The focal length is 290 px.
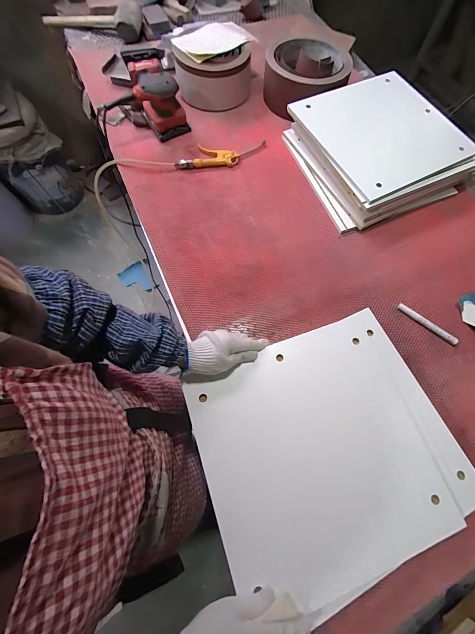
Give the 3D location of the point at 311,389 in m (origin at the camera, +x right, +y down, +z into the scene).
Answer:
(0.158, 0.148, 0.595)

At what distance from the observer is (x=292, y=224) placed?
0.737m

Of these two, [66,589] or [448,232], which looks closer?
[66,589]

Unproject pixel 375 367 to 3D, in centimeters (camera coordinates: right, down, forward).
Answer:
(28.7, 10.2, 57.1)

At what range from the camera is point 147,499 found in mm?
423

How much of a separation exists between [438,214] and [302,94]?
519mm

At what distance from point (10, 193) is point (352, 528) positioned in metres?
1.888

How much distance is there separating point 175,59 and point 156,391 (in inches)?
36.61

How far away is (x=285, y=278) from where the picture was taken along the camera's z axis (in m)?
0.663

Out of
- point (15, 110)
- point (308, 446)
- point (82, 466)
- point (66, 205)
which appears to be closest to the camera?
point (82, 466)

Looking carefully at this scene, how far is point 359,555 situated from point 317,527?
7.4 cm

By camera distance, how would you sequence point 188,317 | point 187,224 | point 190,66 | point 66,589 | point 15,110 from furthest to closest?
point 15,110 > point 190,66 > point 187,224 > point 188,317 > point 66,589

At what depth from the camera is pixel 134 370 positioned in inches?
17.43

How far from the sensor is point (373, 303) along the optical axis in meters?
0.645

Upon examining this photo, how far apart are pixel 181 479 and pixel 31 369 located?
17.51 inches

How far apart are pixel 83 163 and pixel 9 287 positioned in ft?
5.953

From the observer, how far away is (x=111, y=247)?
160.0 cm

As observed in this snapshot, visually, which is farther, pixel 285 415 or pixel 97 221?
pixel 97 221

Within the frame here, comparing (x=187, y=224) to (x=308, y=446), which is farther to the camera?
(x=187, y=224)

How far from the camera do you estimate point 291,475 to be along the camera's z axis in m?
0.568

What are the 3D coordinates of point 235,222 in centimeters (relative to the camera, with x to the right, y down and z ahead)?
(0.1, -24.8, 74.1)

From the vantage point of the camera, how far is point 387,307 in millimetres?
642

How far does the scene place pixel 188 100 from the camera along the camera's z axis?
87.8 cm
